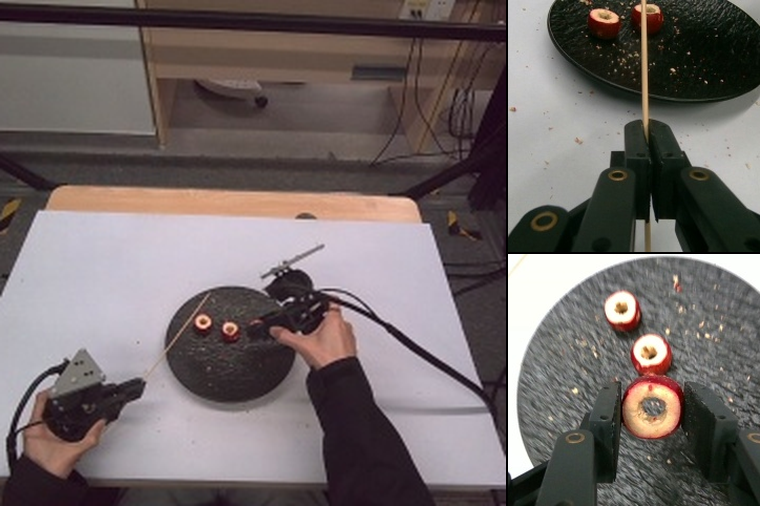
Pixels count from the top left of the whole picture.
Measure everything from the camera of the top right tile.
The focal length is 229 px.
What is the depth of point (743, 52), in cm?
21.3
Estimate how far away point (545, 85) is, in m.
0.181
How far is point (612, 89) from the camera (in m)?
0.186
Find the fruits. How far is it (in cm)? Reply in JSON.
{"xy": [604, 22], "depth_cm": 19.3}
